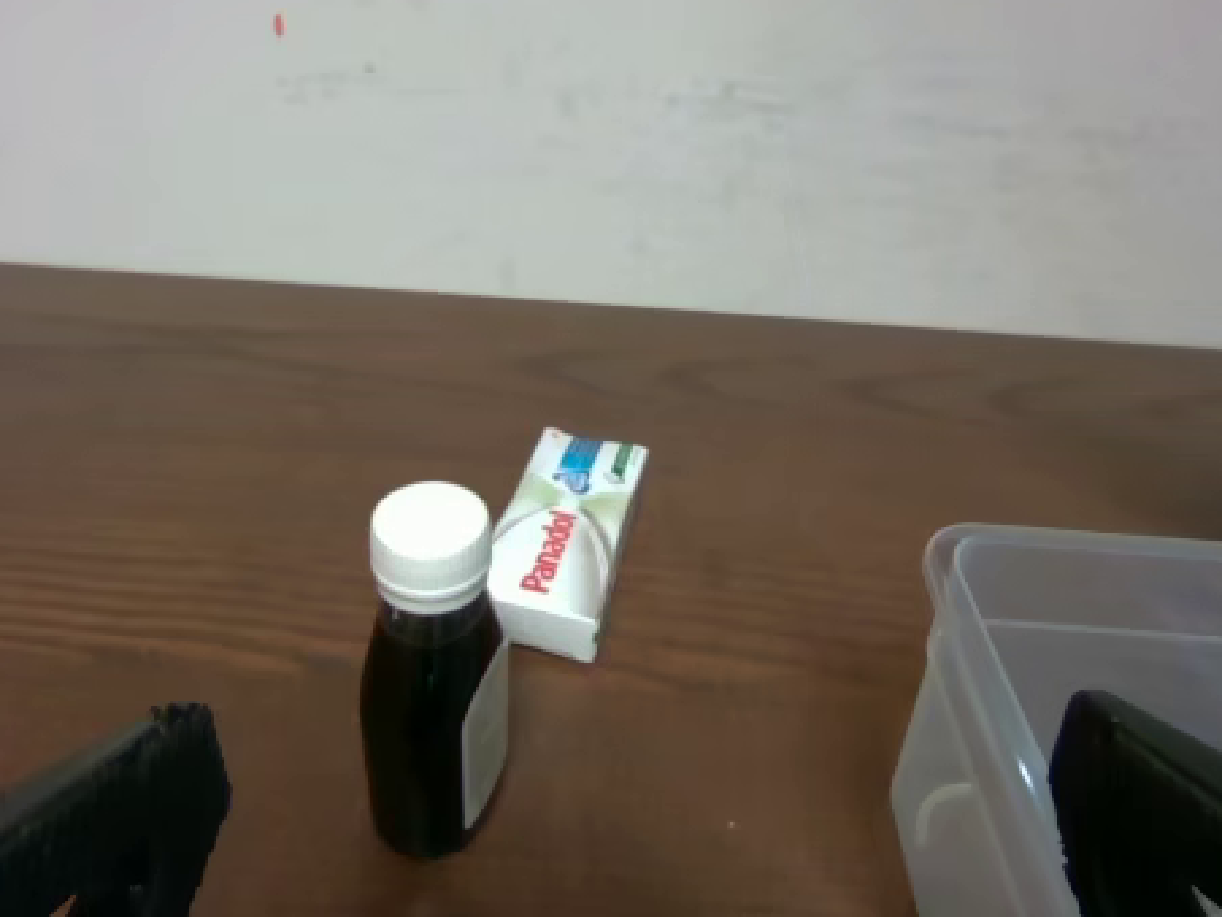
Which is nearer to us in this shot, the white cap @ <428, 520> or the small box @ <560, 536>?
Answer:
The white cap
The bottle @ <433, 685> width?
Answer:
Approx. 1.6 in
Let me know the depth of the bottle @ <433, 685>.
Answer:
Approx. 8.8 in
Hey, how wide's the white cap @ <428, 520>?
Answer:
Approx. 1.1 in
